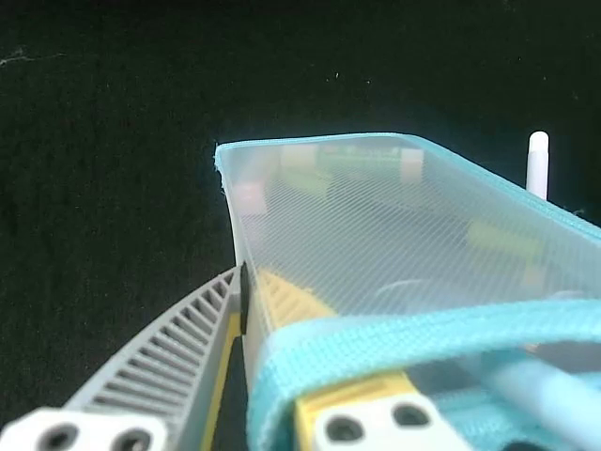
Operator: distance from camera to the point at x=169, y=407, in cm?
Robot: 8.3
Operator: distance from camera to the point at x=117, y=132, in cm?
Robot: 34.0
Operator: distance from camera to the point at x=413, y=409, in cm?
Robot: 7.5
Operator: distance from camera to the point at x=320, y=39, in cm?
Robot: 34.7
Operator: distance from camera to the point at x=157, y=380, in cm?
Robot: 8.9
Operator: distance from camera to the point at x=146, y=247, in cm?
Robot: 31.8
